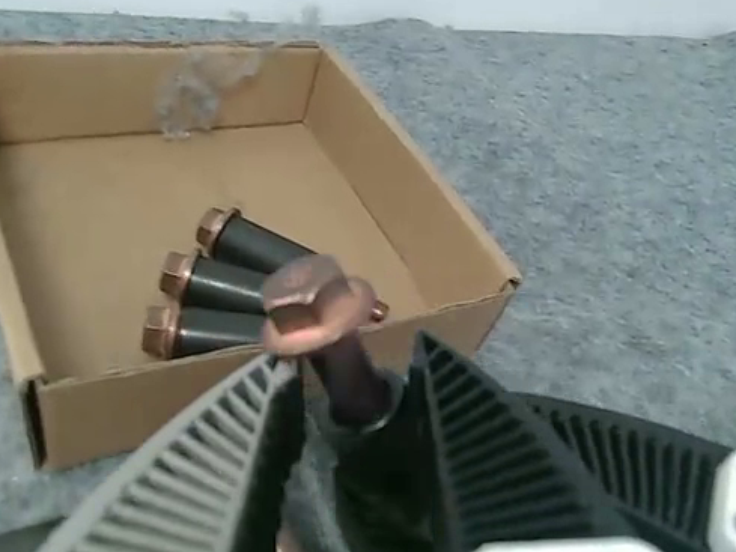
Please report the distance between the lens and the dark sleeve at (355, 385). Answer in centimetres. Return JSON.
Answer:
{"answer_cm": 11.8}
Is the spot at (262, 486) or the spot at (577, 548) the nearer one? Return JSON.
Answer:
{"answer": "spot at (577, 548)"}
Camera-wise, the spot at (342, 24) or the spot at (222, 414), which is closer? Return JSON.
Answer:
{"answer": "spot at (222, 414)"}
I'm checking: the spot at (452, 432) further than 20 cm from the camera? Return JSON.
Answer:
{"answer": false}
What's the 3D distance the dark sleeve at (355, 385) to the spot at (262, 486), in centimetres? Return JSON.
Answer:
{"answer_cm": 2.7}
What distance separates the spot at (586, 516) from the camera, in centimetres? Return JSON.
Answer:
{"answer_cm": 8.1}
i need the depth for the spot at (222, 411)
Answer in centimetres. Return JSON.
Answer:
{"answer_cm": 10.8}
